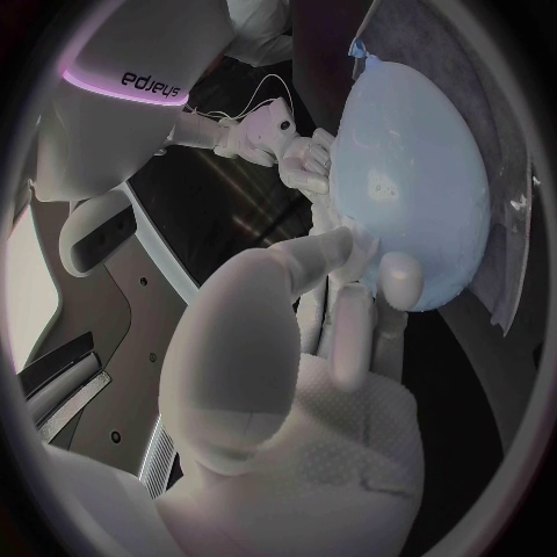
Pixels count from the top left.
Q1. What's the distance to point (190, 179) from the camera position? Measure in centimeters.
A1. Roughly 103 centimeters.

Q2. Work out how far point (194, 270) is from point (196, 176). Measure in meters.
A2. It's about 0.75 meters.

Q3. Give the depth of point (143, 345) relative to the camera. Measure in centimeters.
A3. 93 centimeters.

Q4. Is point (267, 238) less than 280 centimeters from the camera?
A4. yes

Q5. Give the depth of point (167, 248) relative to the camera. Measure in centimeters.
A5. It's 130 centimeters away.

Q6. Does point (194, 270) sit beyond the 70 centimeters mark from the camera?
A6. yes

